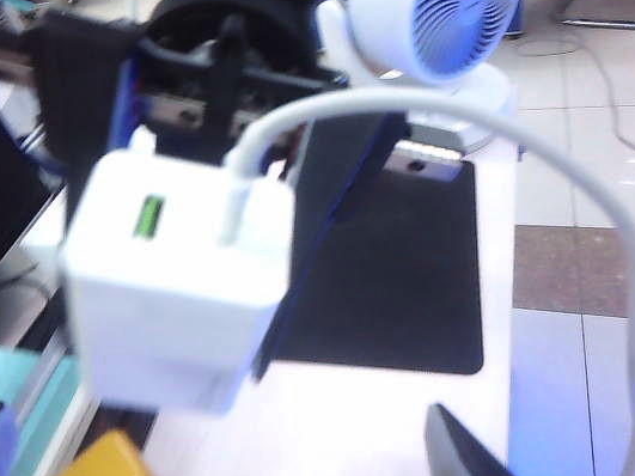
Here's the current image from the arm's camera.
If the wrist turned the camera away from the white adapter, would it be turning right or left?
[A] right
[B] left
[A] right

Splitting the image with a vertical line between the white adapter and the fan, is the fan in the left or right part?
[A] left
[B] right
[B] right

In a camera coordinate system whose z axis points into the scene, would the white adapter sit at a lower z than the fan?
[A] yes
[B] no
[A] yes

First claim: the white adapter is not nearer the camera than the fan. Second claim: the fan is not nearer the camera than the white adapter. Which is mistaken, the first claim or the second claim?
[A] the first claim
[B] the second claim
[A] the first claim

Would taping a card over the right half of the image leave the fan mostly uncovered?
[A] yes
[B] no
[B] no

